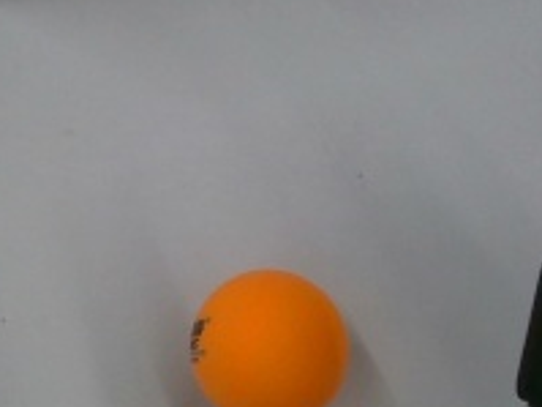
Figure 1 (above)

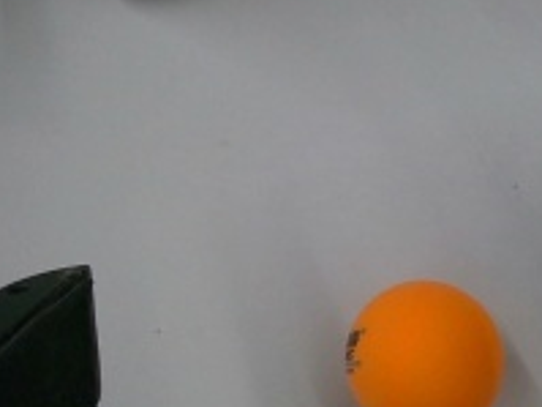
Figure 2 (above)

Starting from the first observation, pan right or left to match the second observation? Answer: left
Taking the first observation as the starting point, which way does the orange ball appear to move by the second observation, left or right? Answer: right
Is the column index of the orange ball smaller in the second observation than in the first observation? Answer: no
